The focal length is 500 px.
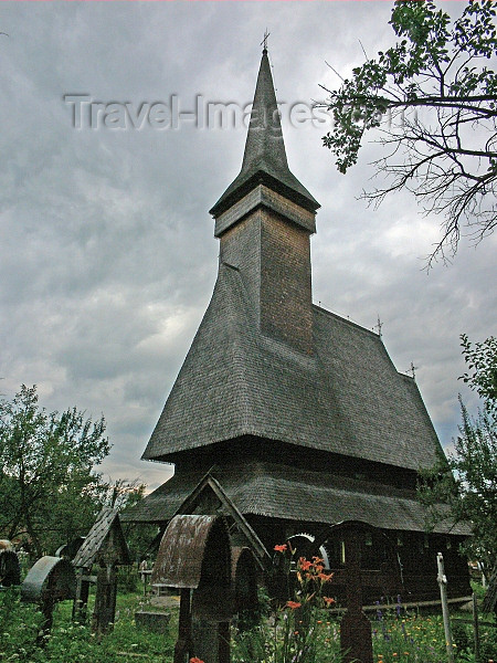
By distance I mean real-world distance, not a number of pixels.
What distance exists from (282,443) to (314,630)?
11530 millimetres

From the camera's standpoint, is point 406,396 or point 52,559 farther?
point 406,396

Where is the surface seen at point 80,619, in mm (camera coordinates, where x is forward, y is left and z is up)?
(8453, 2827, -4829)

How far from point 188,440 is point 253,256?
7.76 meters

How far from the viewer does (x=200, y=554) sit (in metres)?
4.45

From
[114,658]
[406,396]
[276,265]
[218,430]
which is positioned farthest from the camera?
[406,396]

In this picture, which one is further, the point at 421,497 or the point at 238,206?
the point at 238,206

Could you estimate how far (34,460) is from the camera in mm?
15773

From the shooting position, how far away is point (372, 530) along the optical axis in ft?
18.3

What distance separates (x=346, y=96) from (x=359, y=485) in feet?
47.9

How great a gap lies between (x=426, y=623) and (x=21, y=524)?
13.5 metres

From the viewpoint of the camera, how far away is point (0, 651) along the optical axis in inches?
236

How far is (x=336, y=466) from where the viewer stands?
17734 mm

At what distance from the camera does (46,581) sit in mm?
6773

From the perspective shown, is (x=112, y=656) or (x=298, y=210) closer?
(x=112, y=656)

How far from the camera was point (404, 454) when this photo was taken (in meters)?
21.1

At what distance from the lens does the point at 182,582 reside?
14.4 ft

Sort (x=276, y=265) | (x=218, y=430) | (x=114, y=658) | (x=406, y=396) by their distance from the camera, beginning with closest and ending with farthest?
(x=114, y=658) < (x=218, y=430) < (x=276, y=265) < (x=406, y=396)

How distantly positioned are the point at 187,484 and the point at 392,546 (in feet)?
40.0

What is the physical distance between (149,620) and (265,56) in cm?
2688

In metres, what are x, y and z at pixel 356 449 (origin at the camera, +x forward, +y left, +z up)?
(18.25, -3.90, -4.26)

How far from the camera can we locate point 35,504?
53.5 ft

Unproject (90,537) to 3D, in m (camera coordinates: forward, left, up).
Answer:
(9.12, 2.87, -3.73)
